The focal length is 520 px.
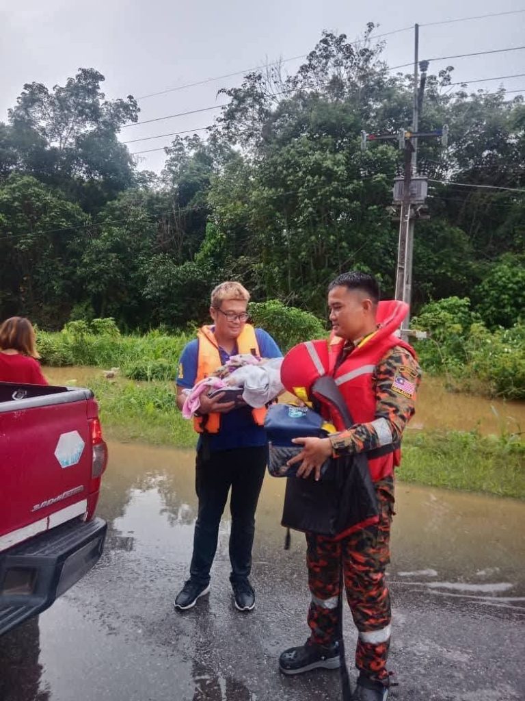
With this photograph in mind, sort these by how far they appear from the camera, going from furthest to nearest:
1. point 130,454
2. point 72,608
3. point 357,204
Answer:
point 357,204, point 130,454, point 72,608

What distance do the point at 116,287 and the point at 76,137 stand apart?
8181mm

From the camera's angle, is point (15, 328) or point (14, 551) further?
point (15, 328)

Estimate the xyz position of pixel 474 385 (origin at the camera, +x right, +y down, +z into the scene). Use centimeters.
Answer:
(463, 76, 1131)

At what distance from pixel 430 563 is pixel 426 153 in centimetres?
1702

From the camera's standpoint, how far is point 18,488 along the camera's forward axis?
202cm

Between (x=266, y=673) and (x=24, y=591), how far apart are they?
45.6 inches

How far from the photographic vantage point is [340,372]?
2162 millimetres

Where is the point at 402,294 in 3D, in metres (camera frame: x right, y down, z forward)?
(3.36, -1.33, 12.35)

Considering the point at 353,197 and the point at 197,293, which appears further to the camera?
the point at 197,293

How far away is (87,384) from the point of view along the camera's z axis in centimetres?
1106

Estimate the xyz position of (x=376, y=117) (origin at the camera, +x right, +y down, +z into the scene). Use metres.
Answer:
(3.90, -7.98, 17.72)

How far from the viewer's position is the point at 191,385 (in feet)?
9.43

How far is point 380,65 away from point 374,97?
4.33 feet

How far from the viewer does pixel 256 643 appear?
2607 mm

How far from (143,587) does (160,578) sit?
151 millimetres

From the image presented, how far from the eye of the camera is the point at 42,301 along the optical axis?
85.6 ft

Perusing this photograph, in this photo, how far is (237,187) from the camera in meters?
19.4

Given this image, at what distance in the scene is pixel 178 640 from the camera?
2619 mm

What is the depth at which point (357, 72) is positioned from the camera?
18.4 meters

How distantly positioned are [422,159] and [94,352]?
1273 centimetres

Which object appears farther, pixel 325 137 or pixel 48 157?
pixel 48 157

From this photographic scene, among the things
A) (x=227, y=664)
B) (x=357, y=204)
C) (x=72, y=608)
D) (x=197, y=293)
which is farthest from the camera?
(x=197, y=293)
